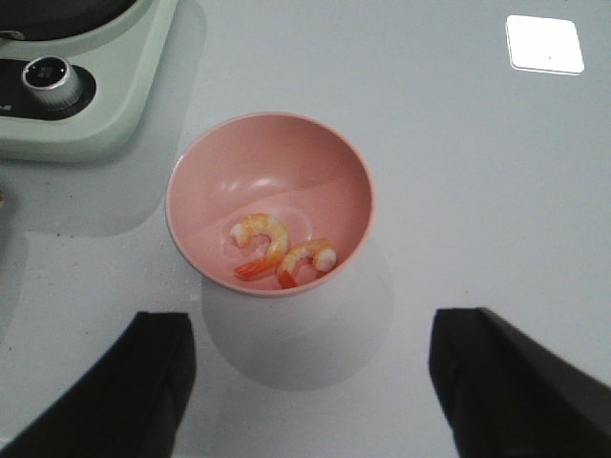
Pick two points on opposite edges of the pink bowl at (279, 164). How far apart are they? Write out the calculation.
Real size ≈ 13.3 cm
Edge pixels: (166, 204), (373, 204)
Apparent size = 373 − 166 = 207 px
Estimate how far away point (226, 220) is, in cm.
34.4
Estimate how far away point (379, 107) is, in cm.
41.1
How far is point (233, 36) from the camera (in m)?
0.442
